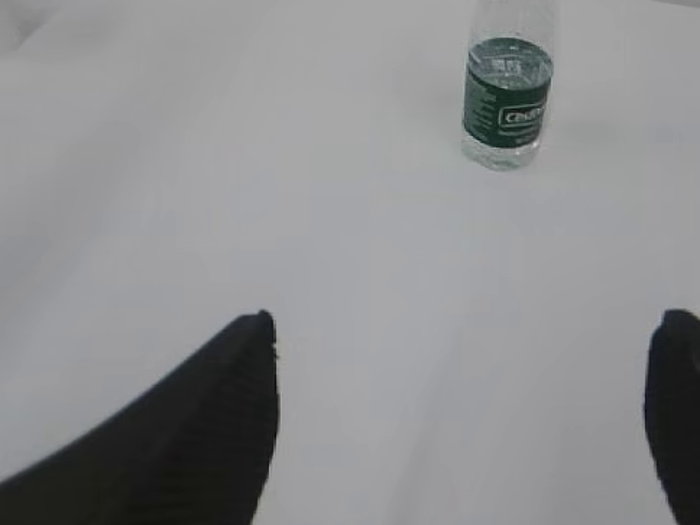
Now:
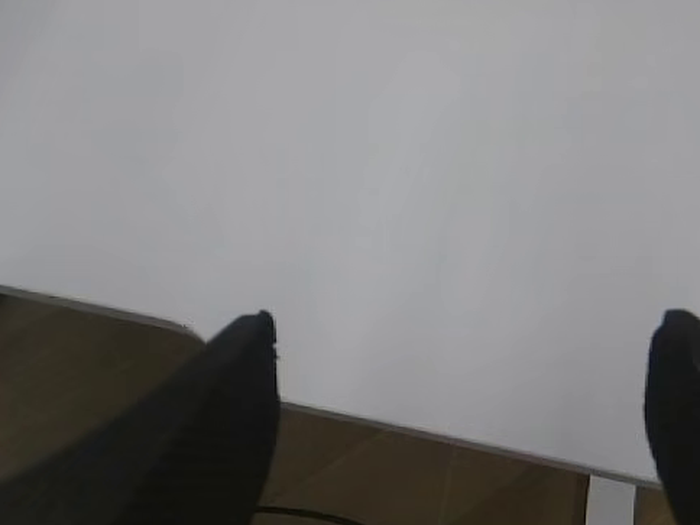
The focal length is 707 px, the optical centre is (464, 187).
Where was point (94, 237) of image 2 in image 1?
hidden
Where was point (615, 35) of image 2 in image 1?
[618, 280]
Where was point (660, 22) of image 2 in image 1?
[660, 270]
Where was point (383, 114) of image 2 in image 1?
[399, 347]
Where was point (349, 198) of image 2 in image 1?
[359, 433]
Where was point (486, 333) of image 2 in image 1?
out of view
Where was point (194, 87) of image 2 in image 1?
[224, 310]
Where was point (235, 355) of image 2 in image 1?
on the gripper
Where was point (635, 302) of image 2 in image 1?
out of view
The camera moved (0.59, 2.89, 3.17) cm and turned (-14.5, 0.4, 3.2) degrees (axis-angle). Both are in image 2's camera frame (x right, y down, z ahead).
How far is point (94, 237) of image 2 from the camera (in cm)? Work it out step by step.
Match in image 1: hidden, so can't triangulate
Depth by eye ≈ 35.1 cm
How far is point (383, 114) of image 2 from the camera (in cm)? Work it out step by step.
Match in image 1: (399, 347)
Lens distortion: small
Corrected for the turn = (399, 347) rotated by (14.5, -0.4, -3.2) degrees = (400, 169)
Parallax in y = 169 - 114 = 55 px
Pixels from centre = 169 - 187 = -18 px
Depth = (focal length * move down - pixels from centre * move ahead) / parallax = (707 * 2.89 - (-18) * 3.17) / 55 = (2043.23 - (-57.06)) / 55 = 2100.29 / 55 = 38.2 cm
